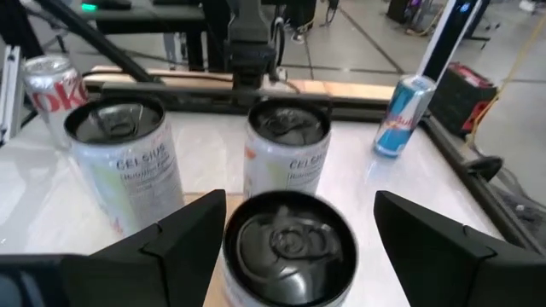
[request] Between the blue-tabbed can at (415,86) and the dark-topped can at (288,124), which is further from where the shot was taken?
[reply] blue-tabbed can
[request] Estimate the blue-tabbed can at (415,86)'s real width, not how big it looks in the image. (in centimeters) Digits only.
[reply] 5.1
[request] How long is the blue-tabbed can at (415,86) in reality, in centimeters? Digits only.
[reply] 14.3
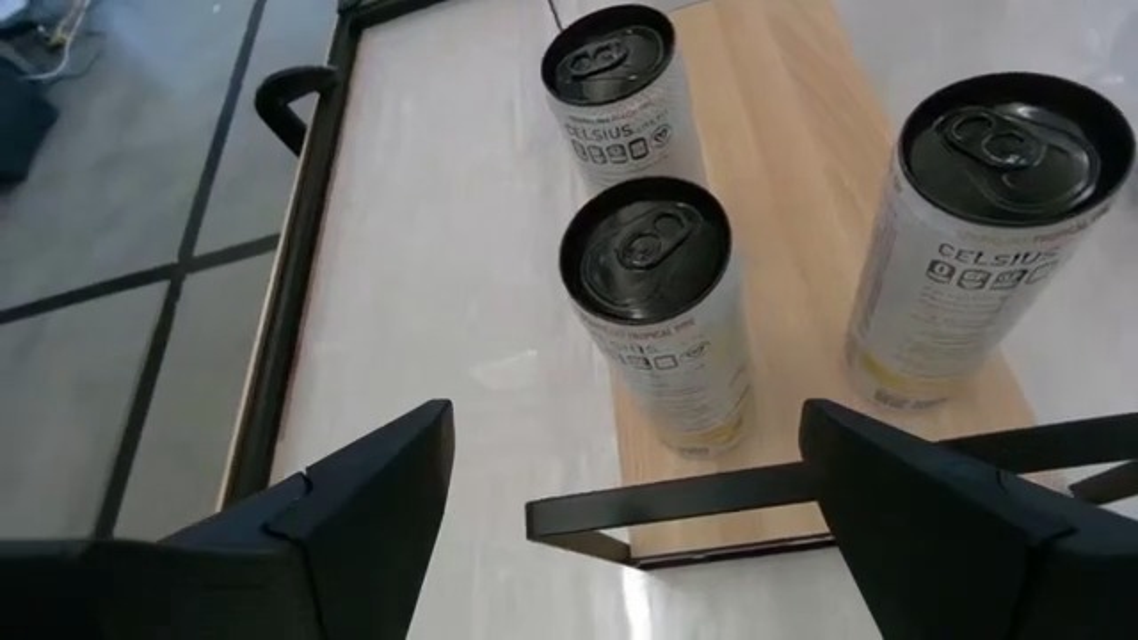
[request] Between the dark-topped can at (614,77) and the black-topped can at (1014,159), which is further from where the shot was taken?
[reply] dark-topped can
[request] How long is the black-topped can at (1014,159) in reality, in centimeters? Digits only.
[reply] 13.8
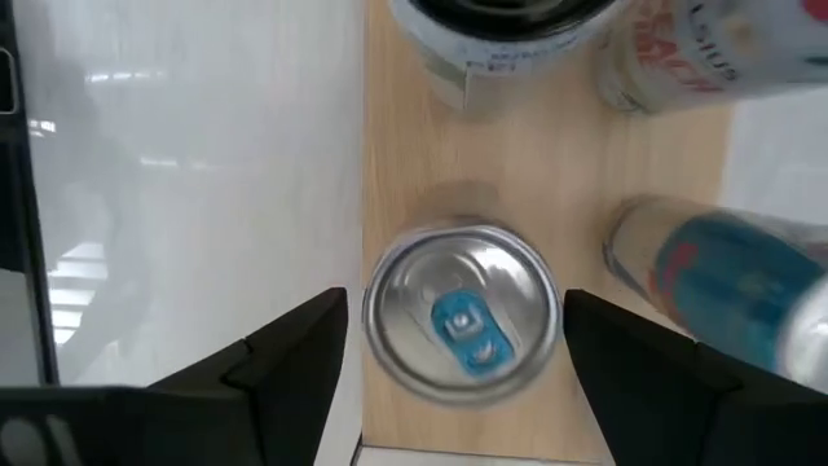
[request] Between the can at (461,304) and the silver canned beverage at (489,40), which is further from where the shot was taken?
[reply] can
